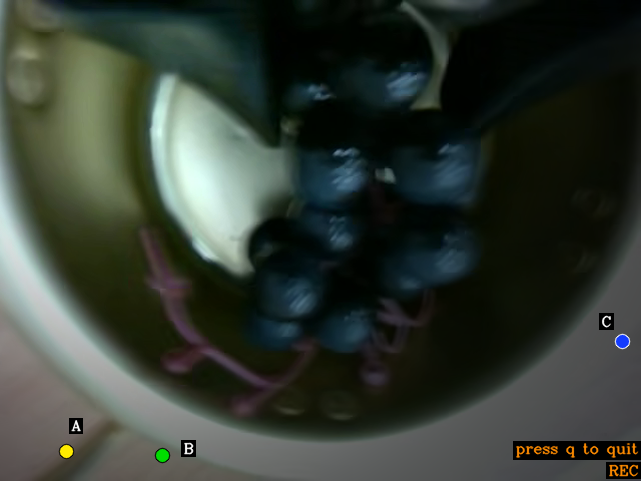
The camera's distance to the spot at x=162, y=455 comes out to 6.0 inches.
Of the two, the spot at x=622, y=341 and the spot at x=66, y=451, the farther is the spot at x=622, y=341.
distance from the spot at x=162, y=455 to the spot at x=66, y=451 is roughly 1.4 inches
